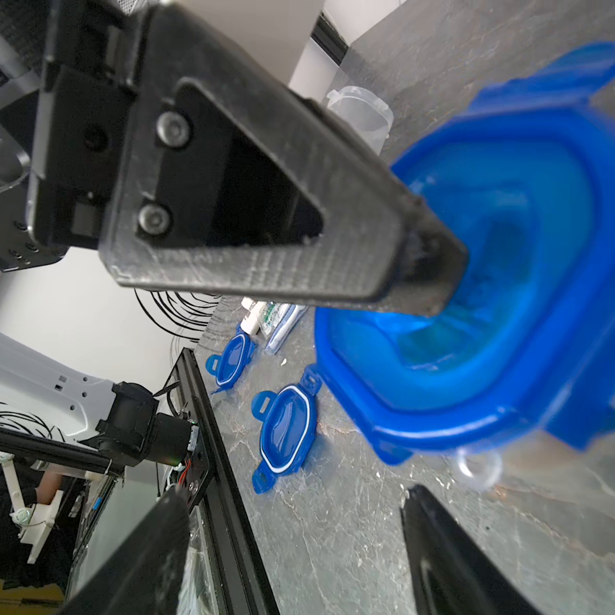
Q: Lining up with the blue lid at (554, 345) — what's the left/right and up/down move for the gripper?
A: right 0.047 m / up 0.054 m
